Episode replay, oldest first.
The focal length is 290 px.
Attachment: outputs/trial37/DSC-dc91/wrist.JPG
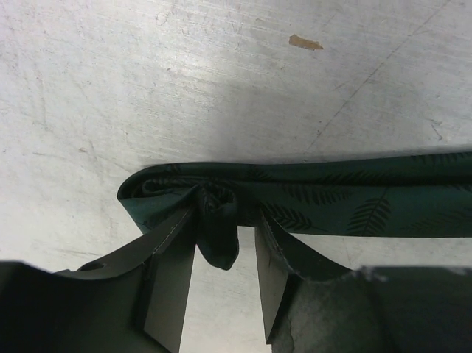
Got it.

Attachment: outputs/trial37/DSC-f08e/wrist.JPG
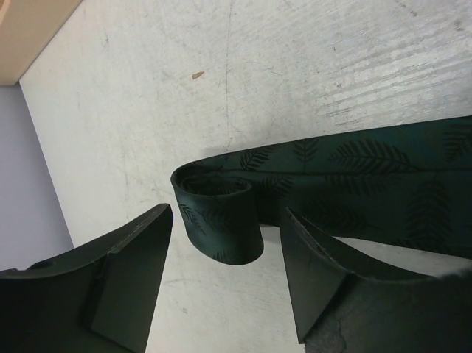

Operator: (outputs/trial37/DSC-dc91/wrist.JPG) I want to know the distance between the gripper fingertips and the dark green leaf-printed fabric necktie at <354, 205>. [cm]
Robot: About 6.4 centimetres.
